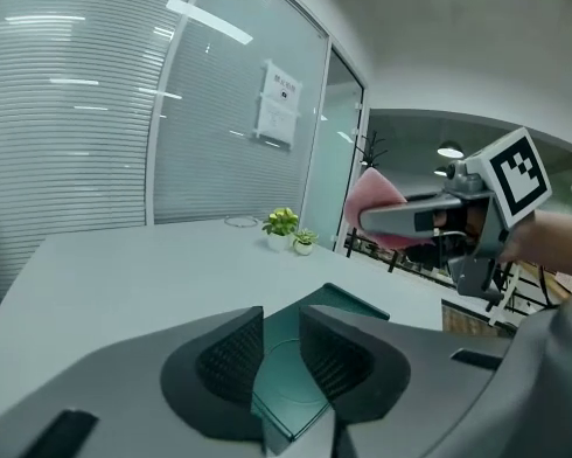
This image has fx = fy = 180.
i need the depth for the point at (425, 303) Answer: 40.9 cm
i need the depth for the point at (162, 201) Answer: 67.3 cm
i need the depth for the cloth at (376, 189) Answer: 17.6 cm
i need the depth for the box at (278, 381) Answer: 15.0 cm
i need the depth for the point at (267, 112) Answer: 89.6 cm
i need the depth for the point at (304, 144) Answer: 119.9 cm
